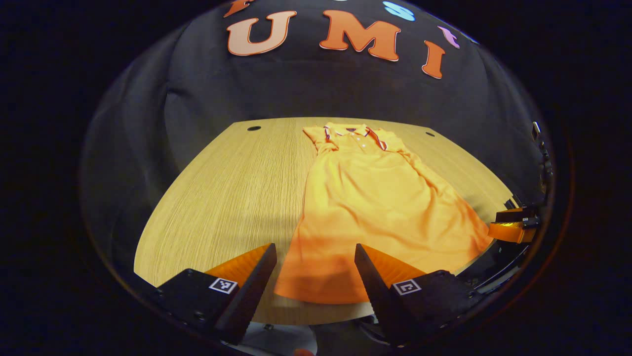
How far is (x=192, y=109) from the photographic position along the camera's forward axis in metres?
0.459

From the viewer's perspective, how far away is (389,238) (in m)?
0.207

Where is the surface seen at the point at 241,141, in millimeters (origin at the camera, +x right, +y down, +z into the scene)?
(-244, -153, 462)

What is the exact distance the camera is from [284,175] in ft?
1.063

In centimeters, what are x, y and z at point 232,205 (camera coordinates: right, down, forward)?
(-14.6, 4.7, 24.9)

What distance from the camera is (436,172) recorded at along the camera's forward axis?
357mm

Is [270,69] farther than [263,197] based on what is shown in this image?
Yes

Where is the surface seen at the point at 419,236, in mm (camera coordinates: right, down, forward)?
(171, 100, 203)

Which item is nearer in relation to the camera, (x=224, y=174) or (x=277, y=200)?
(x=277, y=200)

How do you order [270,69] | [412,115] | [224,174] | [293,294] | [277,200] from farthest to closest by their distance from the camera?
1. [412,115]
2. [270,69]
3. [224,174]
4. [277,200]
5. [293,294]

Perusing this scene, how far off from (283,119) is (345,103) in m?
0.298

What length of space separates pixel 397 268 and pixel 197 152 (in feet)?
2.750

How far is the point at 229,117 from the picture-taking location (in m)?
0.600

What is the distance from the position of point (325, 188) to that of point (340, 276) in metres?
0.173

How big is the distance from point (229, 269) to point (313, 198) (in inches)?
7.80

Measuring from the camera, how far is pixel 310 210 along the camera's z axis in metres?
0.251

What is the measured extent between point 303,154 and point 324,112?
1.341 ft

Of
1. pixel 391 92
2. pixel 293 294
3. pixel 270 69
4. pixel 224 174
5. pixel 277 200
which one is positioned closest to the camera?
pixel 293 294

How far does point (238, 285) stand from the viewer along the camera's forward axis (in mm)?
66

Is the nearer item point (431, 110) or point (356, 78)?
point (356, 78)

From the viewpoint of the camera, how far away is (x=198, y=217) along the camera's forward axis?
8.62 inches

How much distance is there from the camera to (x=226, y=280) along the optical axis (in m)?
0.066

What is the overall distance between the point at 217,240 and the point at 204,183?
0.173 m
